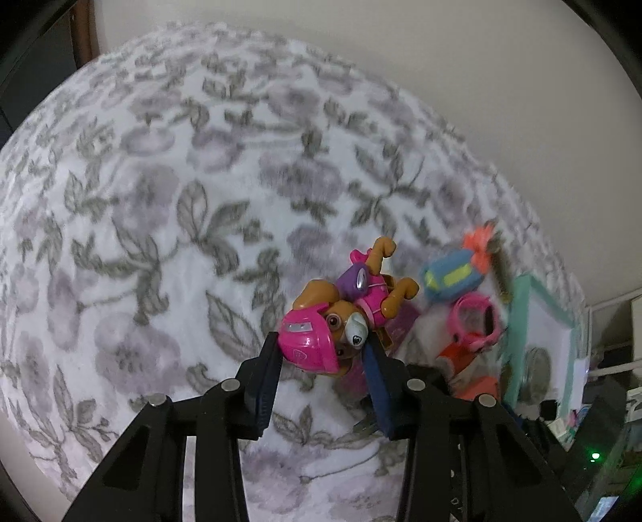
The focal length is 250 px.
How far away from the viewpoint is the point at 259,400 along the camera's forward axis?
69mm

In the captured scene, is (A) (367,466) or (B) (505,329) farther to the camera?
(B) (505,329)

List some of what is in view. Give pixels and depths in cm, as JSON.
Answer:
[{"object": "toy dog", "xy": [341, 317], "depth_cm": 10.3}, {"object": "floral blanket", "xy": [161, 241], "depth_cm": 15.2}]

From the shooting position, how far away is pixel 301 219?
0.615ft

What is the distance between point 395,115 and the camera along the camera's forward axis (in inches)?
10.55

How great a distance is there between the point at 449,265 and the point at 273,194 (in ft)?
0.53

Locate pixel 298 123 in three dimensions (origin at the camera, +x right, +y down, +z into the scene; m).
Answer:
(-0.022, -0.156, 0.217)

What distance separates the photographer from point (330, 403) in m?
0.15

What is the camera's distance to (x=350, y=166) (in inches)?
8.54

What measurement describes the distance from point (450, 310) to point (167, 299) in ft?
0.76

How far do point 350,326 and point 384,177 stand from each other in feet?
0.59

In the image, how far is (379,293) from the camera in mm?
116

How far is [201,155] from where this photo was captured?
0.586ft

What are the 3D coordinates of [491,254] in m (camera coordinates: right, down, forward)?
(0.170, -0.021, 0.200)

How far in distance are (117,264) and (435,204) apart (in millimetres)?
298

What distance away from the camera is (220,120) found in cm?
19.5

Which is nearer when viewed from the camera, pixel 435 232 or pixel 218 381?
pixel 218 381
